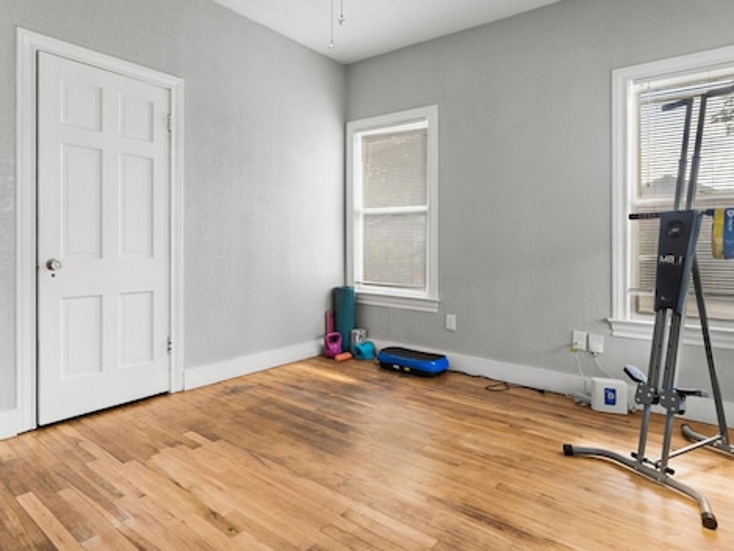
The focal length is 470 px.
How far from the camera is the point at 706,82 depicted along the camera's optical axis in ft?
9.65

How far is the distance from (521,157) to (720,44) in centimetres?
129

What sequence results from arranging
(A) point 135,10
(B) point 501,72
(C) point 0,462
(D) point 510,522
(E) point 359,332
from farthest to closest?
1. (E) point 359,332
2. (B) point 501,72
3. (A) point 135,10
4. (C) point 0,462
5. (D) point 510,522

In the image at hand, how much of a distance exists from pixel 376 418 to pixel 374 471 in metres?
0.70

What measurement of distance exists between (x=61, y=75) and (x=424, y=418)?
9.75 ft

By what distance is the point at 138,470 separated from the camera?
221 centimetres

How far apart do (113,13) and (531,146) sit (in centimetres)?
299

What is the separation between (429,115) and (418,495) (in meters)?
3.06

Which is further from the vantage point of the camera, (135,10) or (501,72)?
(501,72)

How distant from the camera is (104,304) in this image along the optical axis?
291cm

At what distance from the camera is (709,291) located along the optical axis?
9.78ft

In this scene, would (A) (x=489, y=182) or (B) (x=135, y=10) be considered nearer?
(B) (x=135, y=10)

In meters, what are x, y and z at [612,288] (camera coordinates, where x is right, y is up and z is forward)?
(1.65, -0.08, 3.25)

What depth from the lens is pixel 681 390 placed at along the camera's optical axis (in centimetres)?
225

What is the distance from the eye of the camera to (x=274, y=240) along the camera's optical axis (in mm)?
4021

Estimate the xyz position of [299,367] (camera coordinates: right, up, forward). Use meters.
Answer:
(-0.59, -0.79, 4.10)

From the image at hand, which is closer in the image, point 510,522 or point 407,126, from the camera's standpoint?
point 510,522

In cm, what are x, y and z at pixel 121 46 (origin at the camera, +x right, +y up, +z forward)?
(-158, 147, 290)

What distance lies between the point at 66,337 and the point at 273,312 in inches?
63.8

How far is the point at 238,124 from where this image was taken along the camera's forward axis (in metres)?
3.66

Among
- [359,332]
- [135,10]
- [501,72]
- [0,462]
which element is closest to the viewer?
[0,462]

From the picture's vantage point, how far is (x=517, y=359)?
3686 millimetres

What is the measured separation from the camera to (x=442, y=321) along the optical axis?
4.08 m
